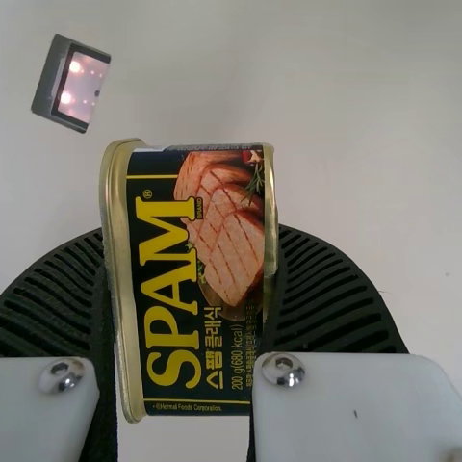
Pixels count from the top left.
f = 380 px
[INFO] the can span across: 4.7 centimeters
